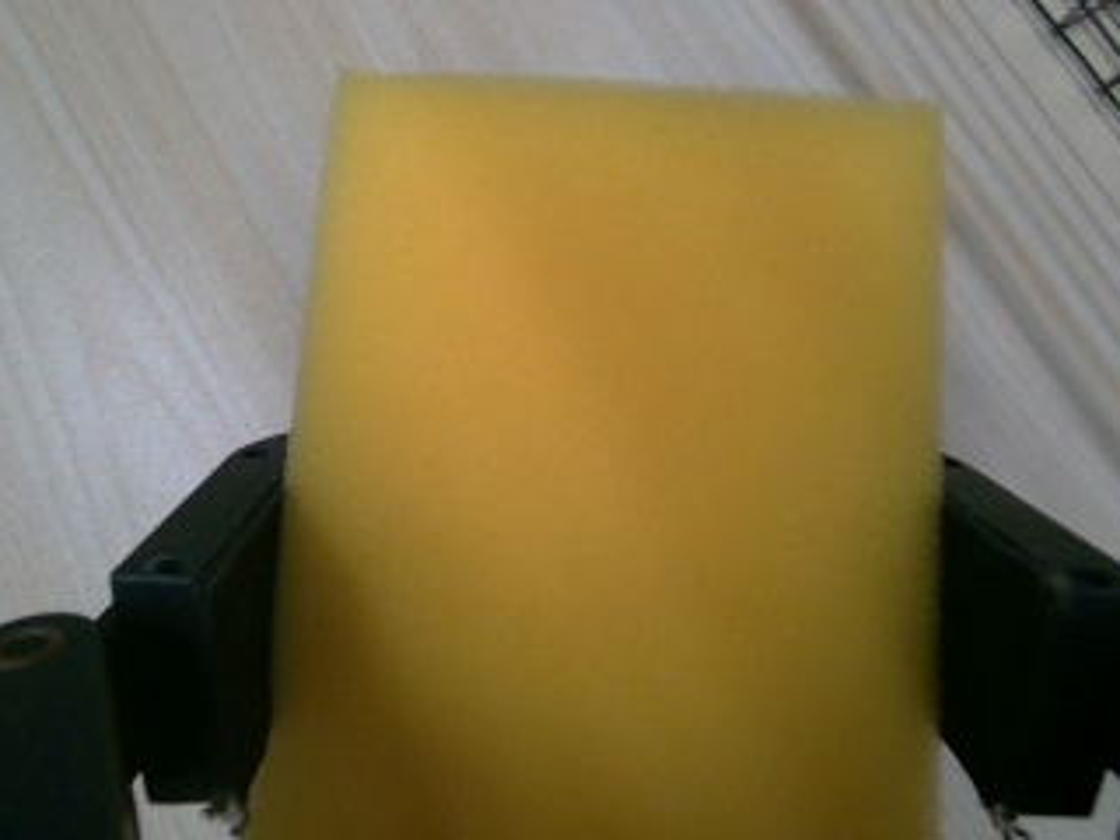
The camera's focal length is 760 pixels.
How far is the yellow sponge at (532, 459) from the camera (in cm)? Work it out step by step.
Physical size ≈ 6.6 cm
Edge pixels: (292, 457), (936, 465)
Size in pixels = √((936 - 292)² + (465 - 457)²) = 644 px
Distance from the camera = focal length · physical size / size in pixels = 760 · 6.6 / 644 = 7.8 cm
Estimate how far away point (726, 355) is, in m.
0.075
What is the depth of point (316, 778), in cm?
7.7
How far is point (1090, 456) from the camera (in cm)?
13.1
